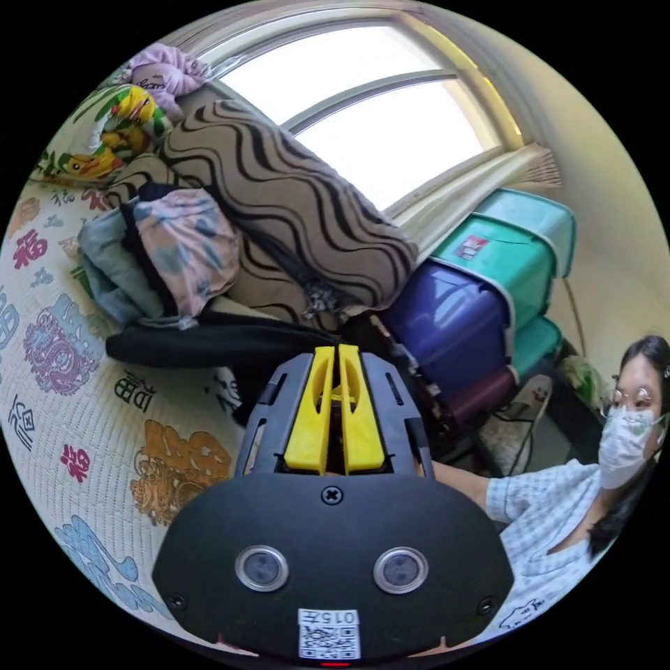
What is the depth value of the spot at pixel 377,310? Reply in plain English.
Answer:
The depth of the spot at pixel 377,310 is 787 mm.
